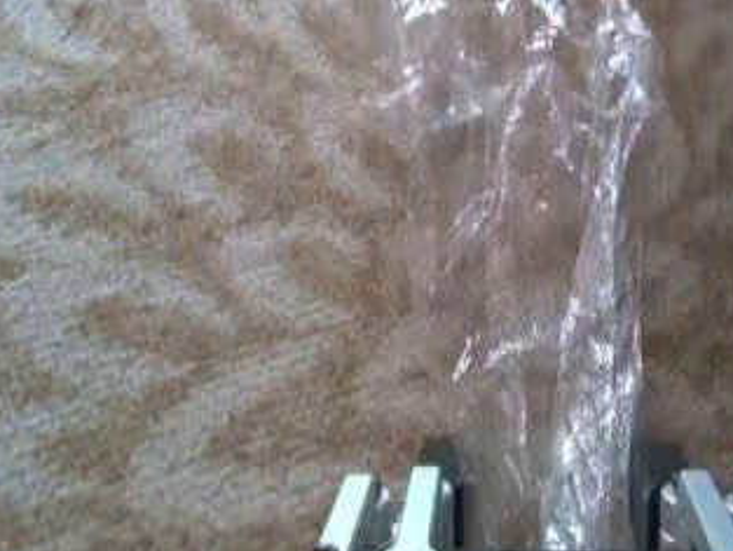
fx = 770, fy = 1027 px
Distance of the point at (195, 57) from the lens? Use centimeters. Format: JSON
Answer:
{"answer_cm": 28.9}
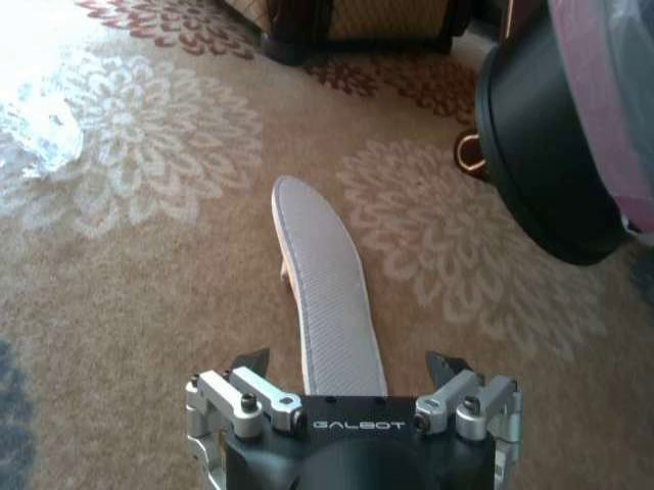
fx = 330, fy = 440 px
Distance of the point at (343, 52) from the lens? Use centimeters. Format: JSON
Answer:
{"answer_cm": 101.3}
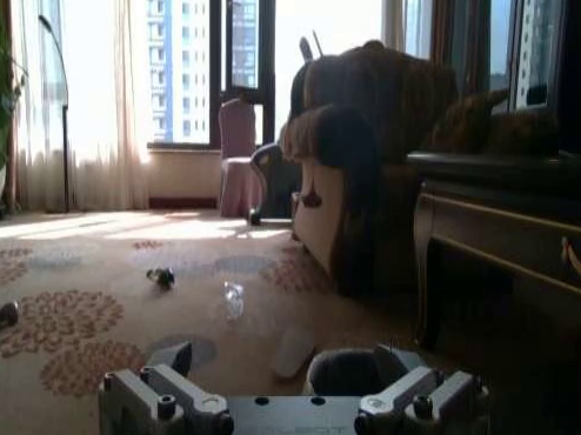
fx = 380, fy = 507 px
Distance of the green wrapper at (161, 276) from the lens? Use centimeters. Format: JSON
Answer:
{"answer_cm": 182.8}
